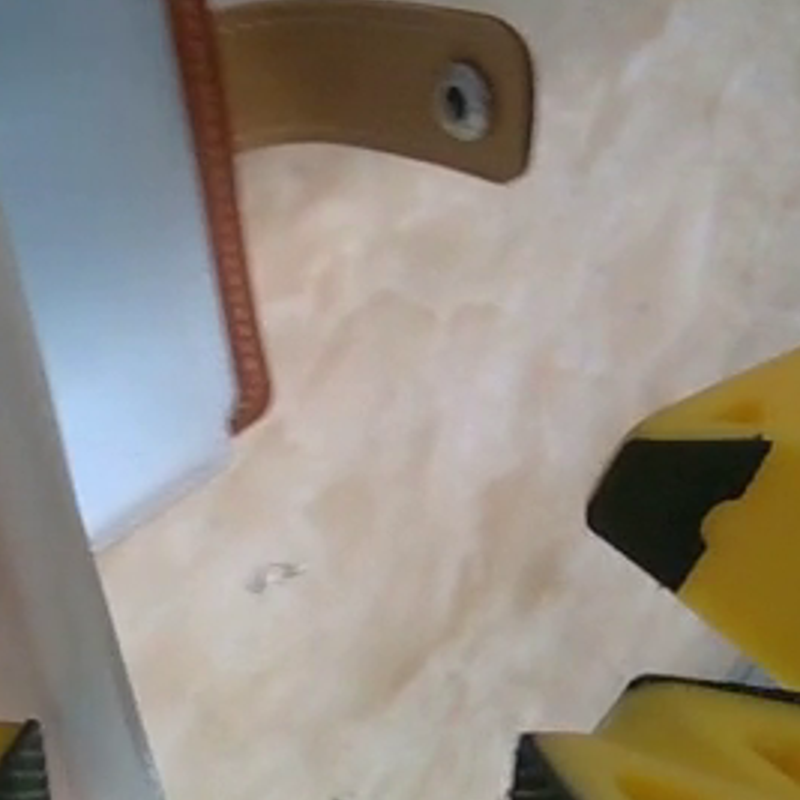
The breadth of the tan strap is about 0.020 m.
